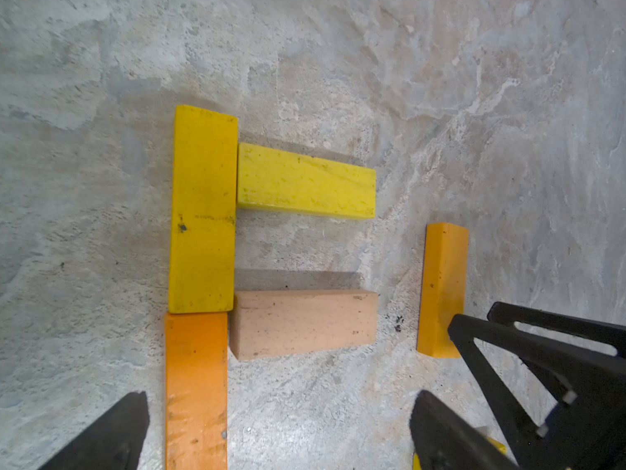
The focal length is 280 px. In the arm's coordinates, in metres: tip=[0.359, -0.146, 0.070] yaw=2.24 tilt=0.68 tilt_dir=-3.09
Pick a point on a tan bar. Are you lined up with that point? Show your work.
Tan bar: pixel (304, 324)
Where the gripper would land if lowered vertically: (240, 361)
Error right in the picture ≈ 0.034 m
Error up in the picture ≈ 0.014 m
Picture right, in the arm's axes = (cos(yaw), sin(yaw)) = (cos(2.24), sin(2.24)) = (-0.620, 0.784)
Picture up, in the arm's axes = (-sin(yaw), cos(yaw)) = (-0.784, -0.620)
Move = error right × picture right + error up × picture up = 0.034 × (-0.620, 0.784) + 0.014 × (-0.784, -0.620) = (-0.032, 0.018) m
New position = tip + move = (0.359, -0.146) + (-0.032, 0.018) = (0.327, -0.128) m
Length of the move = √((-0.032)² + 0.018²) = 0.037 m
Lined up (within 0.02 m)? 0.037 ≥ 0.02, so no
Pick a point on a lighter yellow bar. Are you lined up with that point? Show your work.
Lighter yellow bar: pixel (306, 182)
Where the gripper would land if lowered vertically: (240, 361)
Error right in the picture ≈ 0.035 m
Error up in the picture ≈ 0.085 m
Picture right, in the arm's axes = (cos(yaw), sin(yaw)) = (cos(2.24), sin(2.24)) = (-0.620, 0.784)
Picture up, in the arm's axes = (-sin(yaw), cos(yaw)) = (-0.784, -0.620)
Move = error right × picture right + error up × picture up = 0.035 × (-0.620, 0.784) + 0.085 × (-0.784, -0.620) = (-0.088, -0.025) m
New position = tip + move = (0.359, -0.146) + (-0.088, -0.025) = (0.271, -0.171) m
Length of the move = √((-0.088)² + (-0.025)²) = 0.091 m
Lined up (within 0.02 m)? 0.091 ≥ 0.02, so no
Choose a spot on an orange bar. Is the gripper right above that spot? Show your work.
Orange bar: pixel (196, 395)
Where the gripper would land if lowered vertically: (240, 361)
Error right in the picture ≈ -0.020 m
Error up in the picture ≈ -0.012 m
Picture right, in the arm's axes = (cos(yaw), sin(yaw)) = (cos(2.24), sin(2.24)) = (-0.620, 0.784)
Picture up, in the arm's axes = (-sin(yaw), cos(yaw)) = (-0.784, -0.620)
Move = error right × picture right + error up × picture up = -0.020 × (-0.620, 0.784) + (-0.012) × (-0.784, -0.620) = (0.022, -0.008) m
New position = tip + move = (0.359, -0.146) + (0.022, -0.008) = (0.381, -0.154) m
Length of the move = √(0.022² + (-0.008)²) = 0.023 m
Lined up (within 0.02 m)? 0.023 ≥ 0.02, so no
